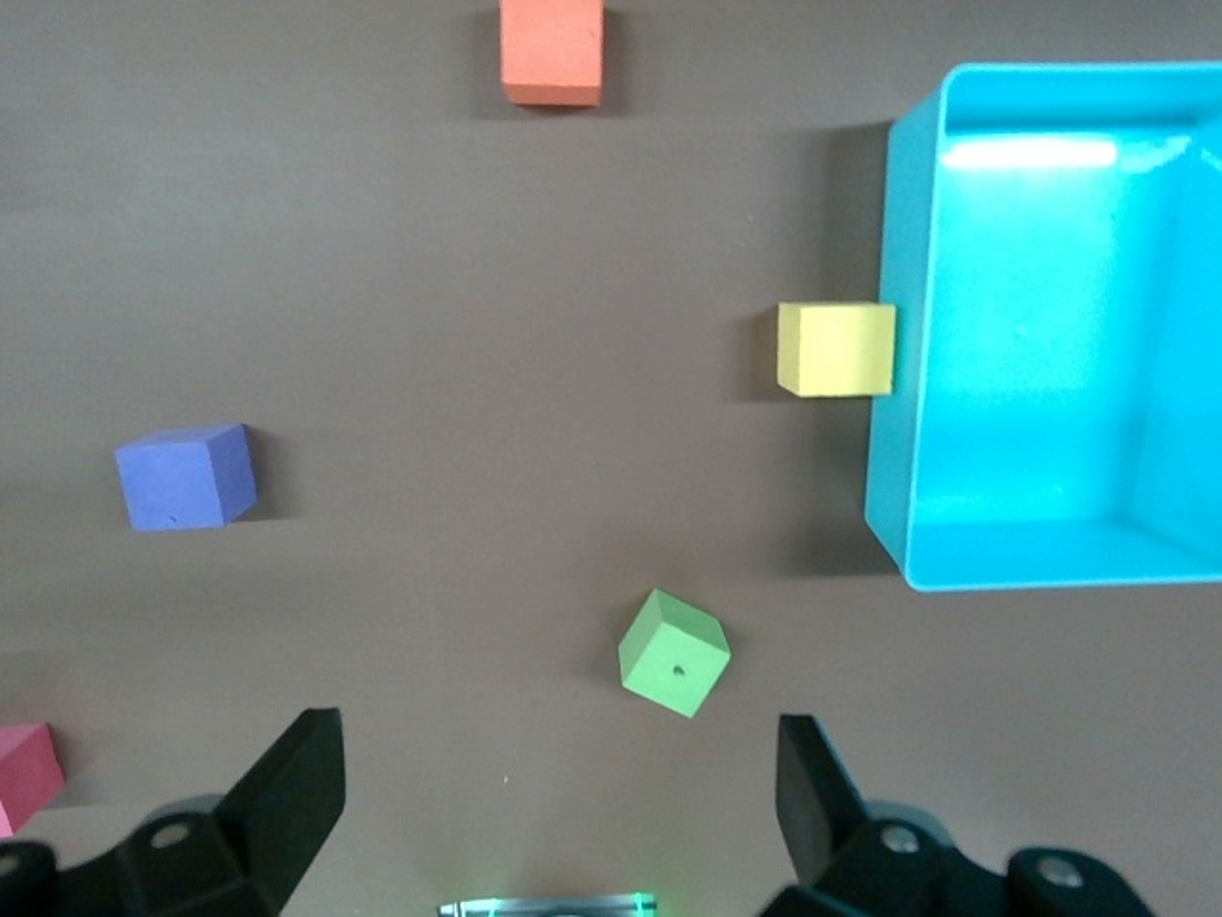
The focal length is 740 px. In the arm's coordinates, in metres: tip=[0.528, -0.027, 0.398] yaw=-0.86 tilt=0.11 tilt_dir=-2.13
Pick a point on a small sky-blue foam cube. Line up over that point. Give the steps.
Small sky-blue foam cube: at (188, 478)
Spot straight below the gripper: (578, 425)
Error right in the picture ≈ -0.260 m
Error up in the picture ≈ -0.022 m
Picture right, in the arm's axes = (cos(yaw), sin(yaw)) = (cos(-0.86), sin(-0.86)) = (0.652, -0.758)
Picture up, in the arm's axes = (-sin(yaw), cos(yaw)) = (0.758, 0.652)
Move = error right × picture right + error up × picture up = -0.260 × (0.652, -0.758) + (-0.022) × (0.758, 0.652) = (-0.186, 0.183) m
New position = tip + move = (0.528, -0.027) + (-0.186, 0.183) = (0.342, 0.156) m
Length of the move = √((-0.186)² + 0.183²) = 0.261 m
Already lined up (within 0.02 m)? 0.261 ≥ 0.02, so no
